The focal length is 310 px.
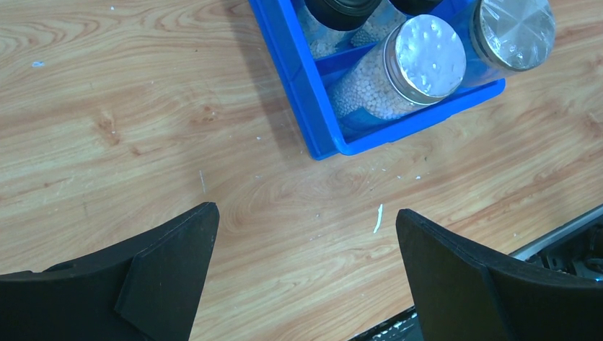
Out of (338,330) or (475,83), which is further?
(338,330)

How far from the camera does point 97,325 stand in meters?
0.066

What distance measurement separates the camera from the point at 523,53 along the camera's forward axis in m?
0.217

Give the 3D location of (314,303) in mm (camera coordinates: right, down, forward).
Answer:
(13, 140, 326)

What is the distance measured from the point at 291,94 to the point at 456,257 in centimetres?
26.5

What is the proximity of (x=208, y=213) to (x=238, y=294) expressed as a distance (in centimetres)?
20.1

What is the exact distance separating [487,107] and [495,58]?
0.724 feet

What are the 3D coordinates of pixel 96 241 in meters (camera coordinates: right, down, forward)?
(-0.184, 0.064, 0.280)

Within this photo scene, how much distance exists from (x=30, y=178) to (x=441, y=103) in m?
0.375

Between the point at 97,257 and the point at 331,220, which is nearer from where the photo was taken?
the point at 97,257

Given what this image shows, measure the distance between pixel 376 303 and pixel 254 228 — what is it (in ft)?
0.532

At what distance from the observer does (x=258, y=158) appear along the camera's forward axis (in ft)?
1.062

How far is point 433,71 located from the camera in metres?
0.201

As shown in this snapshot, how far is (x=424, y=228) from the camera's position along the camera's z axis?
113 mm

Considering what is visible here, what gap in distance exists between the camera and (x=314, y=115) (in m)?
0.291

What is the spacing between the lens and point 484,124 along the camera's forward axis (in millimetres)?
404

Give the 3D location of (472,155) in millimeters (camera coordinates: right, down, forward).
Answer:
(219, -19, 394)

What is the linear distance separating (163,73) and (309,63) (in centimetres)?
15.1

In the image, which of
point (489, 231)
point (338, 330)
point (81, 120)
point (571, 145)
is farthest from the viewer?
point (571, 145)

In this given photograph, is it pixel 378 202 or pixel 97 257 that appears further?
pixel 378 202

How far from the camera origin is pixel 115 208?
28.6cm

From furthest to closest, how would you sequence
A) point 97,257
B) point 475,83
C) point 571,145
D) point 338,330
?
point 571,145
point 338,330
point 475,83
point 97,257

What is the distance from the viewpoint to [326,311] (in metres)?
0.329
